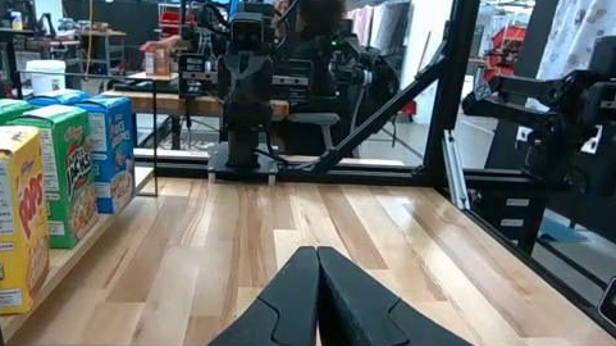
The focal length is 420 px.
> distance from camera to the spot at (53, 344)? (in millimeters)
Roughly 323 millimetres from the viewpoint.
> distance from camera to the spot at (27, 139)? (in millimeters)
Roughly 294 millimetres from the viewpoint.
> distance from camera to the spot at (564, 259)? (in millimeters)
Roughly 2566 millimetres from the viewpoint.
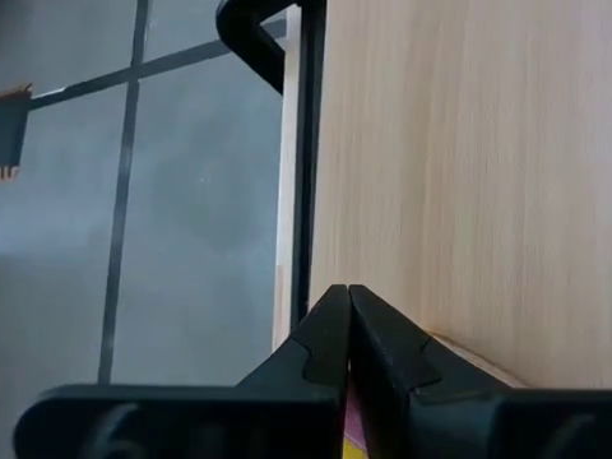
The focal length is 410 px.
> distance from camera to the spot at (43, 89)? (in millimeters)
Roughly 2037 millimetres from the viewpoint.
> distance from camera to the spot at (154, 68)? (in millimeters)
Roughly 1662 millimetres from the viewpoint.
> distance from camera to the spot at (66, 82)? (in millimeters)
Roughly 1959 millimetres from the viewpoint.
